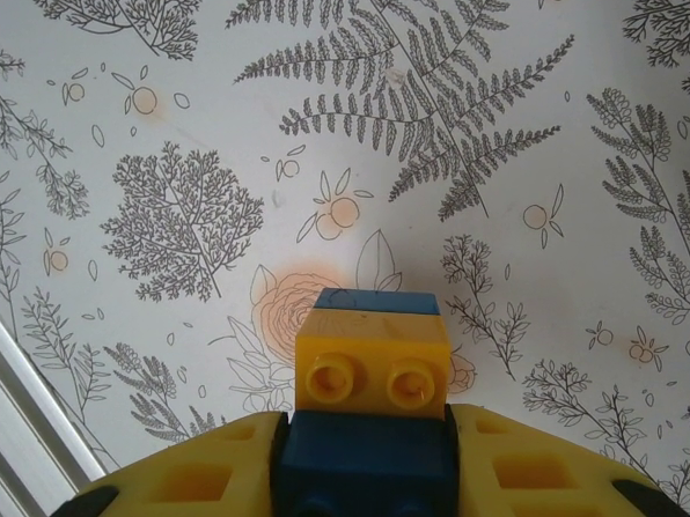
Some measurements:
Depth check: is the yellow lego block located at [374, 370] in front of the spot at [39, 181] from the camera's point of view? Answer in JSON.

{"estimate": true}

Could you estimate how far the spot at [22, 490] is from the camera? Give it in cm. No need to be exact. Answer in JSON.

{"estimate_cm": 20}

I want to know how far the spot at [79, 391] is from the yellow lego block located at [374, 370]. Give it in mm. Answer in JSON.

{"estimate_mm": 159}

